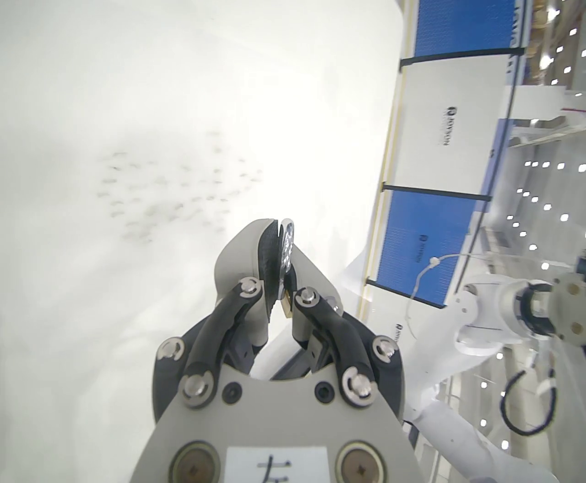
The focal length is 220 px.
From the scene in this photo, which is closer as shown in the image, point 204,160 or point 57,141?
point 57,141

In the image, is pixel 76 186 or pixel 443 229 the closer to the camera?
pixel 76 186

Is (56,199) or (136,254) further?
(136,254)

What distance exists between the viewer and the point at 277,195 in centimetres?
27.2

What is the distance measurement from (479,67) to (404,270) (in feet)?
7.889

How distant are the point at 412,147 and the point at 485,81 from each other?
34.36 inches

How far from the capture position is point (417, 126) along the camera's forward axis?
2.434 meters

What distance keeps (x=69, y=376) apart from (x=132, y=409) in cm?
8.1

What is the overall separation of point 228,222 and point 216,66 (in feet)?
0.433

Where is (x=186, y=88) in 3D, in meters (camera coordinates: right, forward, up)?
(-0.072, 0.154, 0.112)

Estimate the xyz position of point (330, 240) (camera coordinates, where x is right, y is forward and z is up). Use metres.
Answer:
(0.095, 0.455, 0.003)

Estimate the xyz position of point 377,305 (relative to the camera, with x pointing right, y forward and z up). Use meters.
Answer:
(1.510, 3.546, -1.049)

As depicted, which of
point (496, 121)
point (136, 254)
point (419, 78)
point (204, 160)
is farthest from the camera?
point (419, 78)

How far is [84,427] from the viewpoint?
0.532 feet

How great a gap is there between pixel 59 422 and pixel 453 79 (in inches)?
128.50

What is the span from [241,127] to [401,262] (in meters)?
3.310

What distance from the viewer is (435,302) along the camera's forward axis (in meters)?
2.851

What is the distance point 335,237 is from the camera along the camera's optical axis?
475 mm

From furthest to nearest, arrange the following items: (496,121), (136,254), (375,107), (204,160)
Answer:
(496,121) > (375,107) > (204,160) > (136,254)

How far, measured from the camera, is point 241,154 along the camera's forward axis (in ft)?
0.690

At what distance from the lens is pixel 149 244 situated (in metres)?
0.167

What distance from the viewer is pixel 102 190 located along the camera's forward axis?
0.436 feet

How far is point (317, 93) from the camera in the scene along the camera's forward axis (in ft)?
0.905
